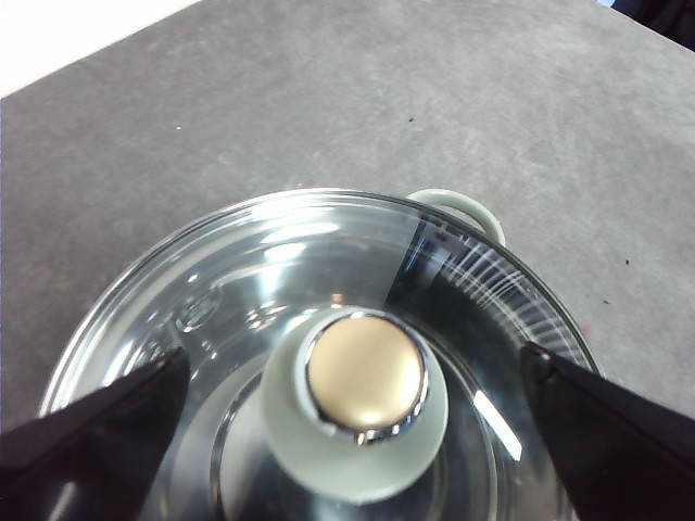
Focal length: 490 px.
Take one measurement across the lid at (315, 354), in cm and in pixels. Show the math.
Actual span ≈ 23.8 cm
Opposite edges: (63, 354), (588, 355)
Apparent span = √((588 − 63)² + (355 − 354)²) = 525 px
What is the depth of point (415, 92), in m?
0.522
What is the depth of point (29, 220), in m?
0.391
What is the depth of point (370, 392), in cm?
16.3
